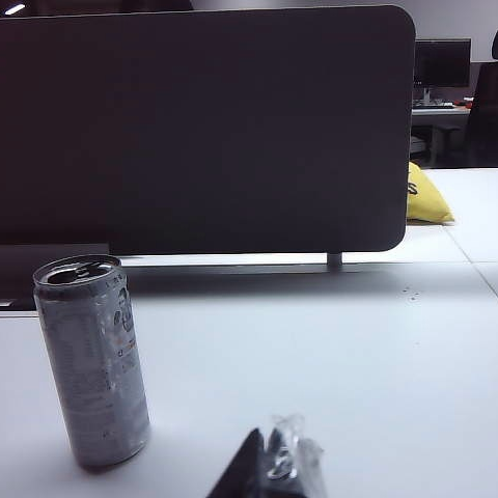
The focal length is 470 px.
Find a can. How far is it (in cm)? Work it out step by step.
Position in the image: (90, 360)
Edges: (73, 256), (117, 464)
Size in the image = sqrt((117 - 73)^2 + (464 - 256)^2) = 213 px
Physical size ≈ 15.1 cm
Distance from the camera = focal length * physical size / size in the image = 470 * 15.1 / 213 = 33.3 cm
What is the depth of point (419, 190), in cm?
85.0
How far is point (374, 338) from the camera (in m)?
0.50
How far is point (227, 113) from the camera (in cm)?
61.0
